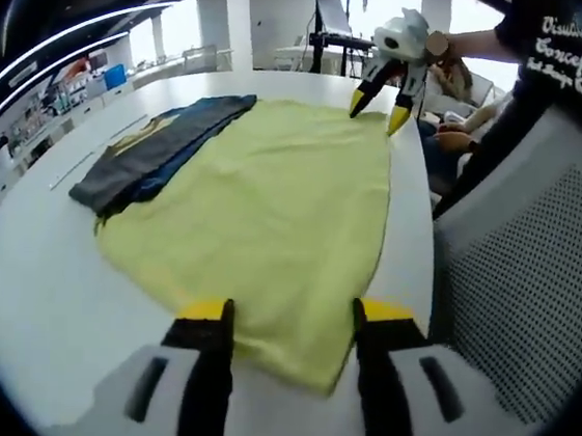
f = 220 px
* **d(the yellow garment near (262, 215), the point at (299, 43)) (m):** 3.24
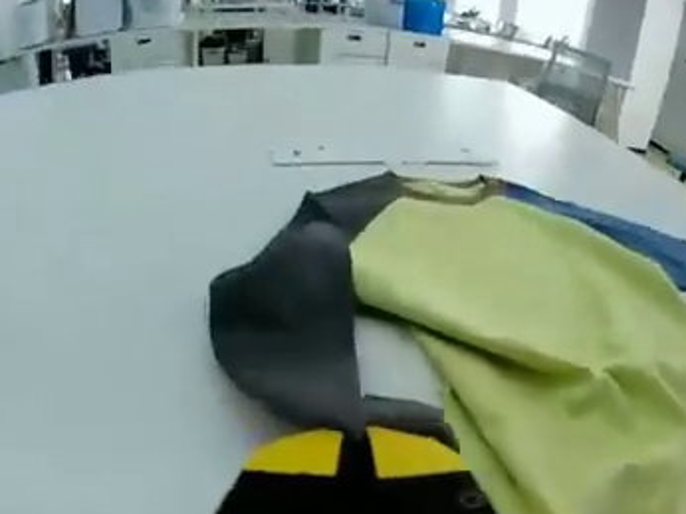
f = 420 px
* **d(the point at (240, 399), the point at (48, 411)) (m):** 0.12
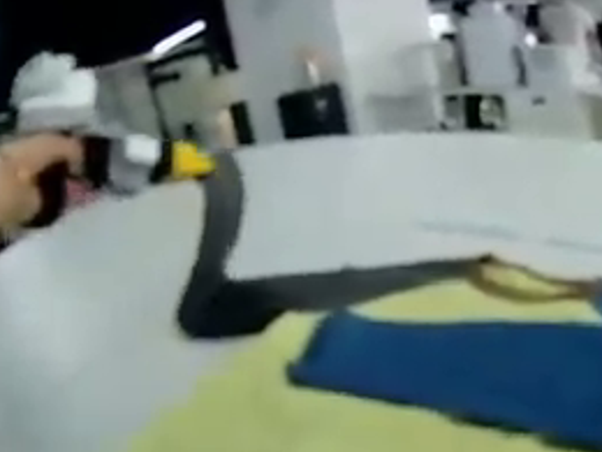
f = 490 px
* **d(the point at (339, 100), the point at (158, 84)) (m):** 3.86
